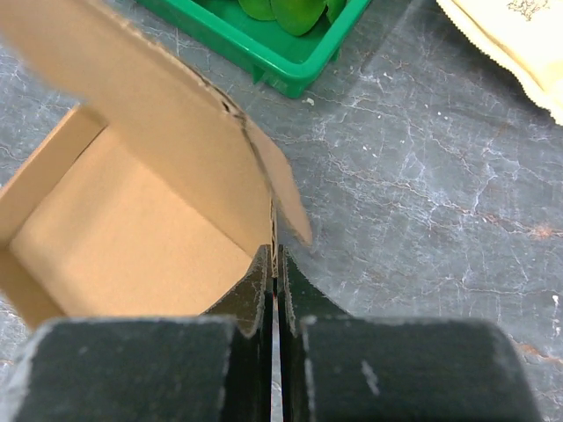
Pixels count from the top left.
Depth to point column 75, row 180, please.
28.2 cm.
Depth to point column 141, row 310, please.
25.6 cm.
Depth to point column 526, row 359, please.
27.5 cm.
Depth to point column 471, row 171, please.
30.1 cm.
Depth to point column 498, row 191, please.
29.9 cm.
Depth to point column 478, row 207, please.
29.6 cm.
